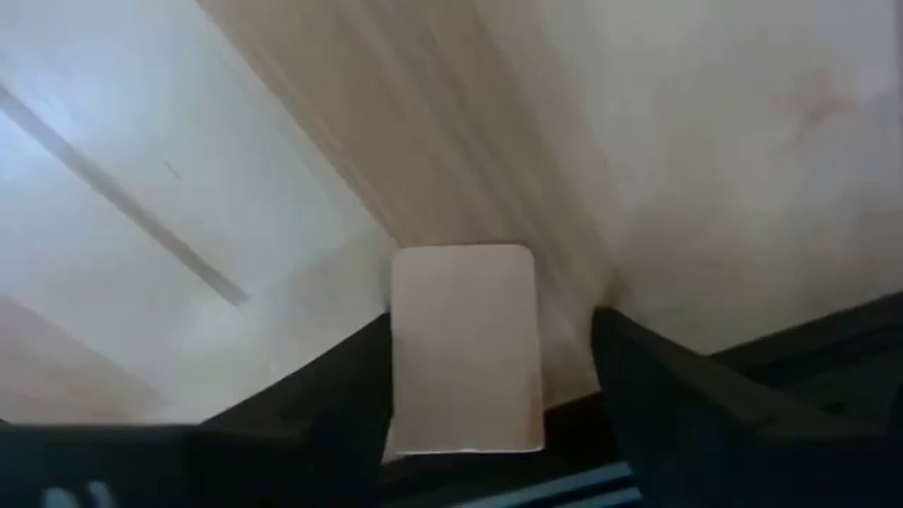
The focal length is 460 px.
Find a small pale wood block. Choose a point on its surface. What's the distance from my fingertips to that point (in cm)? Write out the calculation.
Where the fingertips would meet: at (500, 335), depth: about 10.9 cm
Small pale wood block: at (466, 336), depth: about 9.2 cm
Forward = object depth - fingertip depth = 9.2 - 10.9 = -1.7 cm
Right of the fingertips: about -0.9 cm
Down from the fingertips: about -0.3 cm
Distance = sqrt(forward^2 + right^2 + down^2) = sqrt((-1.7)^2 + (-0.9)^2 + (-0.3)^2) = 1.9 cm
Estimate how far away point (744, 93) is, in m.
0.07
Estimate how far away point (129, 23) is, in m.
0.07
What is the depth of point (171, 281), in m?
0.10
